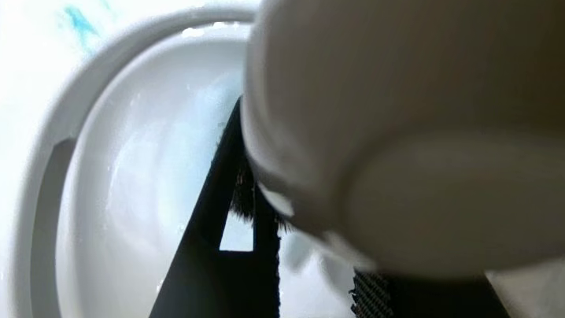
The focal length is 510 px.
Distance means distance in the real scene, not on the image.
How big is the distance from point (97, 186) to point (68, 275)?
74mm

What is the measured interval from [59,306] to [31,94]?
17.6 centimetres

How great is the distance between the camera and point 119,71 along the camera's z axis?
1.232ft

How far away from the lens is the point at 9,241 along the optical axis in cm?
35.2

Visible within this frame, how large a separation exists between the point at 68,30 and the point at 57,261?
18.7 cm

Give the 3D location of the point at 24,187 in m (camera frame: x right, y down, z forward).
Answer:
(-0.182, 0.020, 0.349)

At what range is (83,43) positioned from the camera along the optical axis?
32.7 cm

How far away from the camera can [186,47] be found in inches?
15.64

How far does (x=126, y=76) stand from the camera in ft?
1.257

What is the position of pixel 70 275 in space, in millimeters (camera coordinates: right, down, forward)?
(-172, 93, 406)

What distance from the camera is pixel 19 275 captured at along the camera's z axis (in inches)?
14.25

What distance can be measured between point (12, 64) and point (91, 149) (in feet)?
0.296

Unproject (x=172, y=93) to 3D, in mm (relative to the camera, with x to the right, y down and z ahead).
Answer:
(-96, -58, 433)

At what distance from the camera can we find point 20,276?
36.4 cm

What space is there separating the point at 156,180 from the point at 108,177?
0.049 metres

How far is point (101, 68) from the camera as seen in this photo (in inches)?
14.00

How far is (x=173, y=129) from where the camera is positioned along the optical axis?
45.3cm

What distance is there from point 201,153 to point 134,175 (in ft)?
0.216
